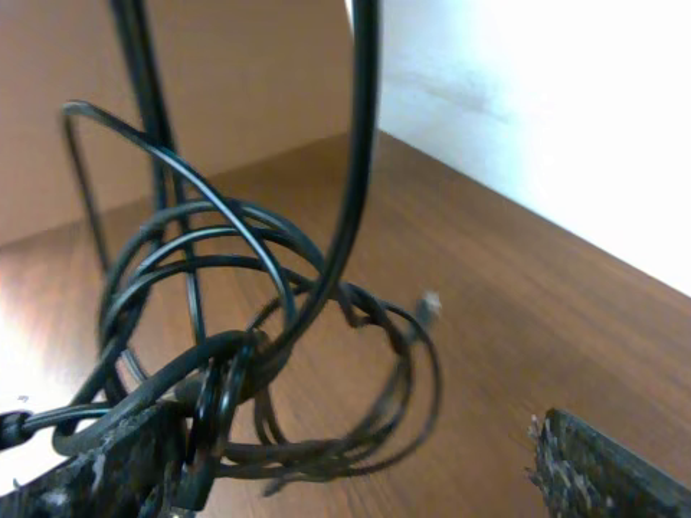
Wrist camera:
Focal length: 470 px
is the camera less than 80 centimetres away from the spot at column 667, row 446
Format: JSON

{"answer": true}

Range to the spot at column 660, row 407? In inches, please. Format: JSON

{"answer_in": 15.3}

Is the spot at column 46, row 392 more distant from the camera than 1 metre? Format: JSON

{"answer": false}

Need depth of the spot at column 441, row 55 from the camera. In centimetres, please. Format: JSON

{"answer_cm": 73.3}

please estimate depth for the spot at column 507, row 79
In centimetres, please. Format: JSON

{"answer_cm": 62.0}

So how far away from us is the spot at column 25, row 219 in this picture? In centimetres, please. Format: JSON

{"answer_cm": 87.0}

